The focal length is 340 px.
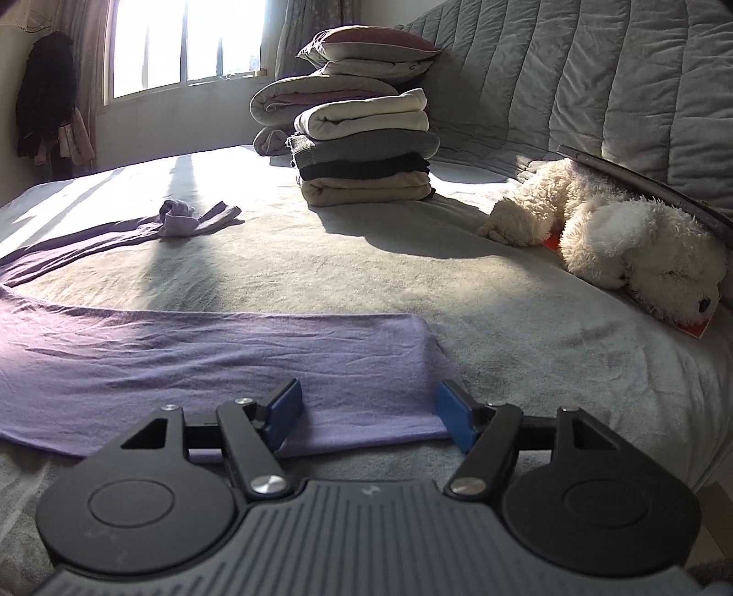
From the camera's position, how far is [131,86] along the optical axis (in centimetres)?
179.1

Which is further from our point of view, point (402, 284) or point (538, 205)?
point (538, 205)

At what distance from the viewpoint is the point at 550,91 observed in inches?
20.20

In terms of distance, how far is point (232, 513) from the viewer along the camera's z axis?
0.155ft

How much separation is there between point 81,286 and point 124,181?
0.831 meters

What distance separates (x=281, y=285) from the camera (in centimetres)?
25.1

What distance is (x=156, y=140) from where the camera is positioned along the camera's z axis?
6.577 feet

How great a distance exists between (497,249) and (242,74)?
267.6 cm

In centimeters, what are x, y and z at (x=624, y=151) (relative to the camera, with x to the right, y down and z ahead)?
(40.3, -24.2, 38.3)

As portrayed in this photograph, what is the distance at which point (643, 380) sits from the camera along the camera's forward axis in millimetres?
156

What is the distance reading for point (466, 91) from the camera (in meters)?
0.793

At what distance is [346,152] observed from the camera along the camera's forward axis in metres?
0.424

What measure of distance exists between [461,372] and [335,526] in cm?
13.5

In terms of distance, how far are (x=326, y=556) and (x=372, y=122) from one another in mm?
472

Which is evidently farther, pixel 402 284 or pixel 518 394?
pixel 402 284

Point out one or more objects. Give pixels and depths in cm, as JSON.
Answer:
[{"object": "white plush dog", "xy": [637, 243], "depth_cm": 21.1}, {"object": "quilted headboard", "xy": [596, 78], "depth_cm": 40.4}]

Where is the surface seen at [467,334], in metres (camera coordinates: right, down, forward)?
(0.061, 0.018, 0.203)

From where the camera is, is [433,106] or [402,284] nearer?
[402,284]
